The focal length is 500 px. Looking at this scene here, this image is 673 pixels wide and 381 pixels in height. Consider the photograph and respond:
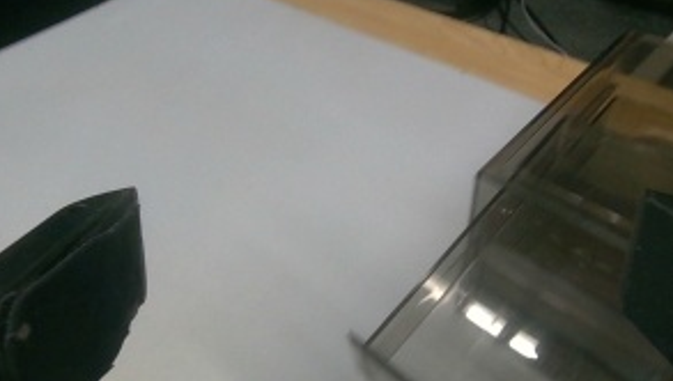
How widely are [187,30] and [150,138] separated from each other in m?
0.161

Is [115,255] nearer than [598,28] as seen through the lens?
Yes

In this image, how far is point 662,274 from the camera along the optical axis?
0.271ft

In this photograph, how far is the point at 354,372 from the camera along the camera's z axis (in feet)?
0.811

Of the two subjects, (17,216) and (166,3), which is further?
(166,3)

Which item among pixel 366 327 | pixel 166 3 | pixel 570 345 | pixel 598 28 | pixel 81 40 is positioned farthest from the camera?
pixel 598 28

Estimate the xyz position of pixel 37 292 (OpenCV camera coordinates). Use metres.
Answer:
(-0.035, 0.012, 0.058)

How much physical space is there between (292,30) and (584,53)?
1.212 metres

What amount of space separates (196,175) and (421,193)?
157 millimetres

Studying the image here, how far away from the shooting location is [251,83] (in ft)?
1.383

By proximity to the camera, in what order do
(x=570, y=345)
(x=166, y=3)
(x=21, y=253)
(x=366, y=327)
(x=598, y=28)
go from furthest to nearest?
(x=598, y=28) → (x=166, y=3) → (x=366, y=327) → (x=570, y=345) → (x=21, y=253)

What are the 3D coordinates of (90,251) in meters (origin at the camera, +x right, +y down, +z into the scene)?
(-0.034, 0.008, 0.069)

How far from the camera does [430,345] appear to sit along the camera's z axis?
9.97 inches

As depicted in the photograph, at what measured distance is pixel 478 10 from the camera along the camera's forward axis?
158.8 cm

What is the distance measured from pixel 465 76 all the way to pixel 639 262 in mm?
336

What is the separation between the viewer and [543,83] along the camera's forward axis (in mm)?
411

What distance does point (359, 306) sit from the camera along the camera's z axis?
10.71 inches

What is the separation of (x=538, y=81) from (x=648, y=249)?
36.5 centimetres

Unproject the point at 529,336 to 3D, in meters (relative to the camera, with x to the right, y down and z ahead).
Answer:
(0.095, 0.072, 0.247)

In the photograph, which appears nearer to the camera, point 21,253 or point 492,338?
point 21,253

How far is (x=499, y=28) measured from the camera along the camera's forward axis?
4.996 feet

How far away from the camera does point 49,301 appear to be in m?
0.060

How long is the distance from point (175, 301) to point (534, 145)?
0.677 feet
